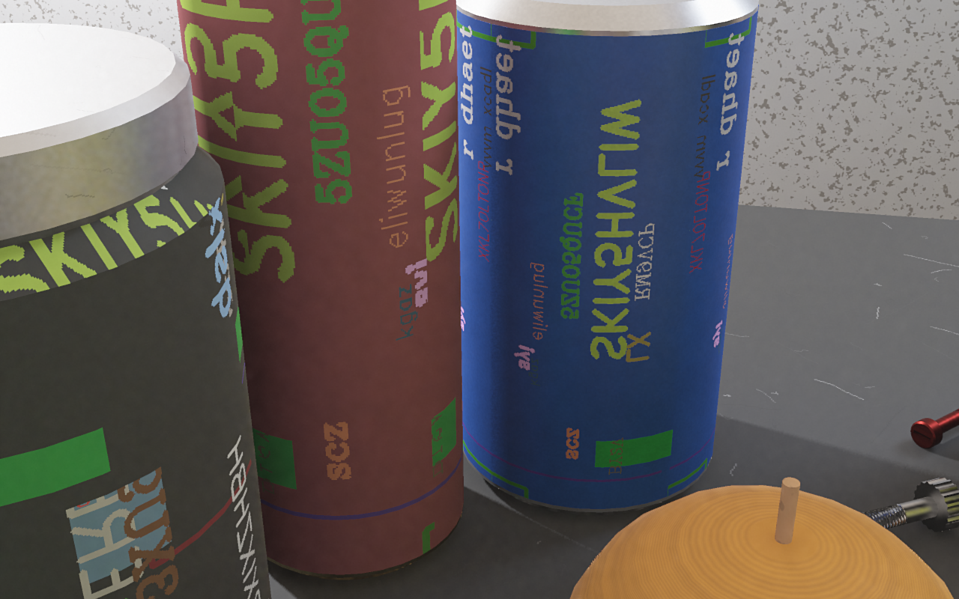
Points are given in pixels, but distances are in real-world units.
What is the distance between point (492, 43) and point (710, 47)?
1.71 inches

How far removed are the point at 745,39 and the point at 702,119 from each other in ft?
0.064

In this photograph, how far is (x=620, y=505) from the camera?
0.266 metres

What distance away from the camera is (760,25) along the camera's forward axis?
0.593 meters

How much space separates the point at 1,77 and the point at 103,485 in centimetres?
6.4

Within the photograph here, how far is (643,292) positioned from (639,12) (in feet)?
0.195

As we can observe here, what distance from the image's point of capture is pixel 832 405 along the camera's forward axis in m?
0.317

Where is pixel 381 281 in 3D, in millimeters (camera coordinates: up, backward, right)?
(3, -218, -19)

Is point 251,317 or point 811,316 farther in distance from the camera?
point 811,316

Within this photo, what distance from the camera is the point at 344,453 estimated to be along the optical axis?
0.761 feet

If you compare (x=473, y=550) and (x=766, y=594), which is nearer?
(x=766, y=594)

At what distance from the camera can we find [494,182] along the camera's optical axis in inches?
9.49

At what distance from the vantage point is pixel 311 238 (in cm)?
21.0

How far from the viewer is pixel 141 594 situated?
0.178m

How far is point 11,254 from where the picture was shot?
0.491ft

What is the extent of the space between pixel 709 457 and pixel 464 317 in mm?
72

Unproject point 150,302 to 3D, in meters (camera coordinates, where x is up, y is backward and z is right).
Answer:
(0.000, -0.163, -0.048)

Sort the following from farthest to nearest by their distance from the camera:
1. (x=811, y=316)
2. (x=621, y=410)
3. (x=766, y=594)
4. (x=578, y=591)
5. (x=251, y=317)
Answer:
(x=811, y=316), (x=621, y=410), (x=251, y=317), (x=578, y=591), (x=766, y=594)

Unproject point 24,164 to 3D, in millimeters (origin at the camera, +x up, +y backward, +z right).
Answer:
(18, -146, -59)

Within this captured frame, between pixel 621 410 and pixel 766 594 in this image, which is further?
pixel 621 410

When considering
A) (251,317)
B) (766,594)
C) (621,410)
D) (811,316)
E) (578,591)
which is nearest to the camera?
(766,594)

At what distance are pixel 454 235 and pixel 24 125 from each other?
0.100 m

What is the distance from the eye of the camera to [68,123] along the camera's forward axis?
150 mm
